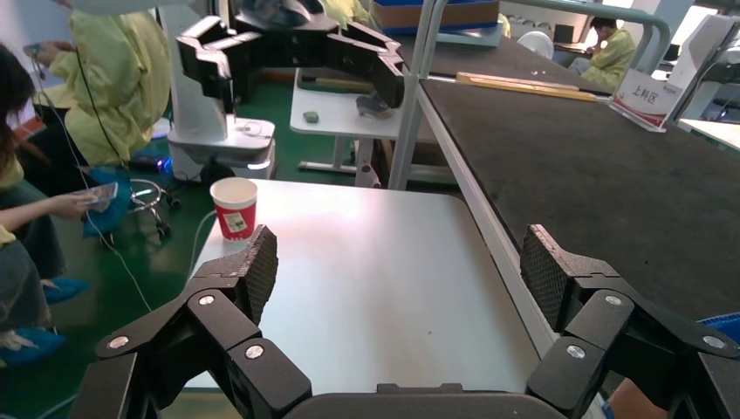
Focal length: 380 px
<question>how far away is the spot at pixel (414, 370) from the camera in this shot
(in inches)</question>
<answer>roughly 21.7 inches</answer>
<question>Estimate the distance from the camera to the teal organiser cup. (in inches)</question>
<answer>can't see any teal organiser cup</answer>
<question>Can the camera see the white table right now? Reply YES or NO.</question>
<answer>YES</answer>
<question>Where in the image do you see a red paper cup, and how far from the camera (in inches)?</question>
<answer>(233, 208), 27.6 inches</answer>
